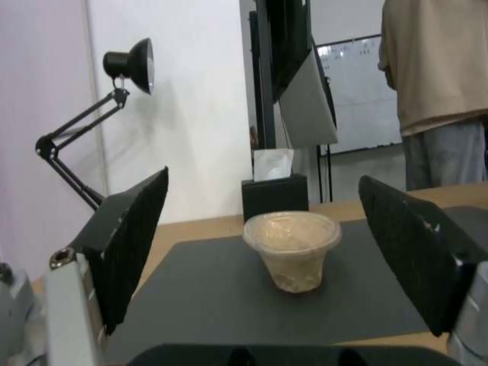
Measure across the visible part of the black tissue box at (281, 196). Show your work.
Physical span ≈ 19.4 cm
Opposite edges: (242, 201), (307, 193)
Span in the image = sqrt((307 - 242)^2 + (201 - 193)^2) = 65 px
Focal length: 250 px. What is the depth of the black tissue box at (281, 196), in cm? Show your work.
Distance = focal length * physical span / span in the image = 250 * 19.4 / 65 = 74.6 cm
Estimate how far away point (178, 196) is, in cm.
90.7
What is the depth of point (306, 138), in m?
2.127
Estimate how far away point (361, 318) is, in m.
0.302
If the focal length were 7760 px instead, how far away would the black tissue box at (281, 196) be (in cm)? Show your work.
Distance = focal length * physical span / span in the image = 7760 * 19.4 / 65 = 2316.1 cm
